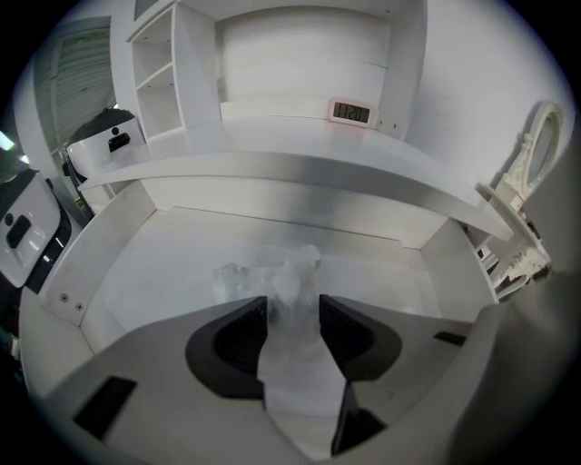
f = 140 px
9 cm — is the spot at (167, 221) closer than that to the camera? True or false?

false

the depth at the spot at (168, 231) (centimetres)?

17.7 cm

Seen from the camera, which is farther off, the spot at (359, 123) or the spot at (312, 108)?

the spot at (312, 108)

What distance separates the spot at (316, 109) from the camera (centimetres)?

42.9 cm

